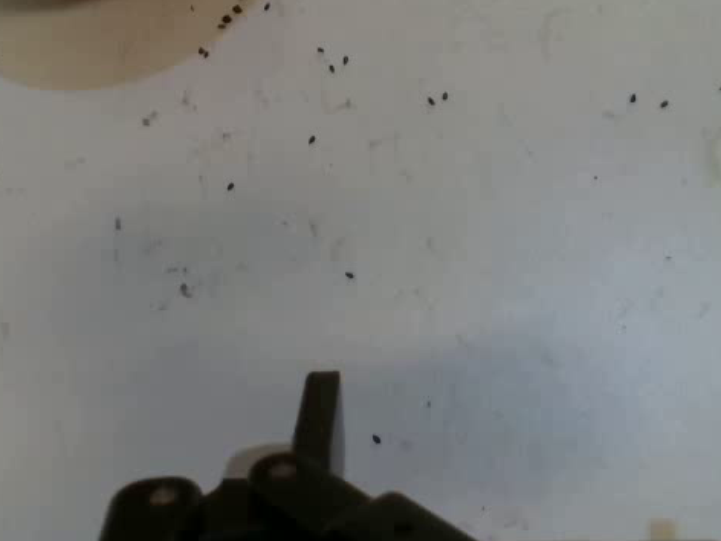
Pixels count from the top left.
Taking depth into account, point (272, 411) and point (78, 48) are 166 mm apart.
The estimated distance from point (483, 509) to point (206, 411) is 96 mm.
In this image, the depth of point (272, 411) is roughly 307 mm.
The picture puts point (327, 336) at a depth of 312 mm.
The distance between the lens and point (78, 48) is 362 mm.
